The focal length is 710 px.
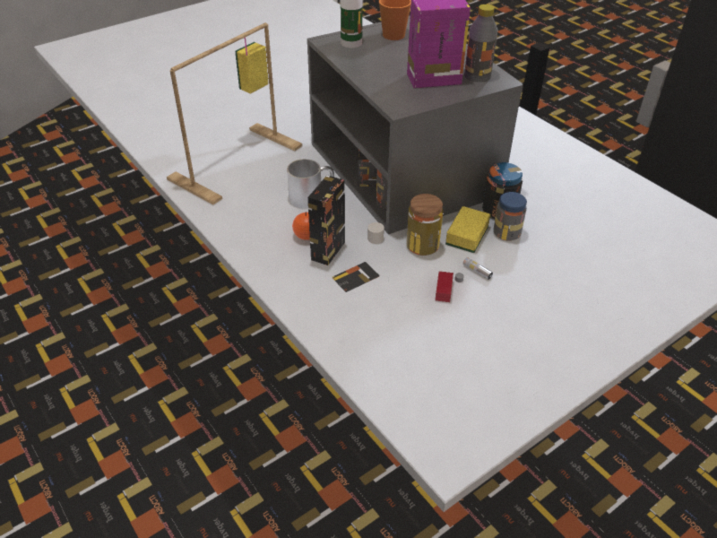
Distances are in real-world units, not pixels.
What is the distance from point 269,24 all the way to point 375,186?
0.977 metres

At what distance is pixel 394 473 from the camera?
2.140 m

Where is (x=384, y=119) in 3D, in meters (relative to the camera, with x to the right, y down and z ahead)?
(0.059, -0.345, 1.640)

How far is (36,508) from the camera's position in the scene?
2.050 metres

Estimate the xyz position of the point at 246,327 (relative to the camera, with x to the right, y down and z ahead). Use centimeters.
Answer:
(-40.4, 21.3, 257.1)

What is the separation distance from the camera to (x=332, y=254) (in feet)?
4.925

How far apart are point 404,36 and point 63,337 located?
1.656 metres

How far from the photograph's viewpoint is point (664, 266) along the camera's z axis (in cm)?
150.0

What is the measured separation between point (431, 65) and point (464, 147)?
0.187 metres

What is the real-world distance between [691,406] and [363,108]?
59.46 inches

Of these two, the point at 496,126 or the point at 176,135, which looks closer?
the point at 496,126

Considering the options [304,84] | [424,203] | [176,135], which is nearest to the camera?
[424,203]

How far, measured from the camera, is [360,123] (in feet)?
5.341

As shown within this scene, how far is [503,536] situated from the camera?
1998 mm

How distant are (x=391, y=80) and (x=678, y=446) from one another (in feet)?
4.972

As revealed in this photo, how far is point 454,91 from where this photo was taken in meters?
1.462

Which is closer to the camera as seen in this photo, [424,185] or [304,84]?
[424,185]

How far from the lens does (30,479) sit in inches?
83.44

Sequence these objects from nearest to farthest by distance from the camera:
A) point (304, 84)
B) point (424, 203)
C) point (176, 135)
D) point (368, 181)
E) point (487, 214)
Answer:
point (424, 203), point (487, 214), point (368, 181), point (176, 135), point (304, 84)

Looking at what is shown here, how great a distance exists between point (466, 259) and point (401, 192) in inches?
7.77

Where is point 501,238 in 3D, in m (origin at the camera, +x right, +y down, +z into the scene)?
(0.313, -0.066, 1.554)

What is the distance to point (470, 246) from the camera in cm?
151.7
